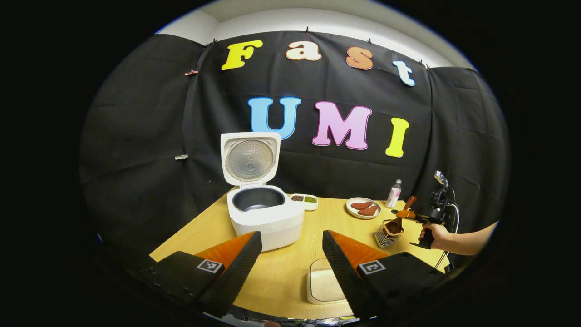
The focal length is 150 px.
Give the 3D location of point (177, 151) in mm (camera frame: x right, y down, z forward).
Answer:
(-823, -126, 801)

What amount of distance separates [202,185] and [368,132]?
1.244m

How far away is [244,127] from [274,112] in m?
0.223

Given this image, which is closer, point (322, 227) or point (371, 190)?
point (322, 227)

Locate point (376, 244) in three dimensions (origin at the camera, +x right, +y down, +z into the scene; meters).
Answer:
(0.346, 0.361, 0.433)

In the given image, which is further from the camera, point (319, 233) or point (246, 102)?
point (246, 102)

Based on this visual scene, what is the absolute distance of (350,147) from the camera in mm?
828

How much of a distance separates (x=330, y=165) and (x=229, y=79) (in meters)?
0.954

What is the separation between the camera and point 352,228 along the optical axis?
0.554 metres

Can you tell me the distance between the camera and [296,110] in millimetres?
809

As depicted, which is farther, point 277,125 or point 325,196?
point 325,196

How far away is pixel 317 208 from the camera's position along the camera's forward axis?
74.0 cm

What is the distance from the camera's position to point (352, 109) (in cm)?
76.3

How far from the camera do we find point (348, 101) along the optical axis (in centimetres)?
74.9

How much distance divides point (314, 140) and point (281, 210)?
1.859ft

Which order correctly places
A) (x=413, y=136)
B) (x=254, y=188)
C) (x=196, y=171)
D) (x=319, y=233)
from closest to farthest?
(x=319, y=233) → (x=254, y=188) → (x=413, y=136) → (x=196, y=171)

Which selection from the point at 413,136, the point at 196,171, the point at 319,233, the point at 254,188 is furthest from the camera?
the point at 196,171

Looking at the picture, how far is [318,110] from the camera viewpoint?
2.612ft

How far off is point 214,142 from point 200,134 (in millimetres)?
140

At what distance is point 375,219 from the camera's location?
2.019ft

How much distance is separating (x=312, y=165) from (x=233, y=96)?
2.415 ft

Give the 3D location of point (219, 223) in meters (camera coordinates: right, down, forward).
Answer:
(-0.316, 0.283, 0.535)

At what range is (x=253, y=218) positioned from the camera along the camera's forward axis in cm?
36.9
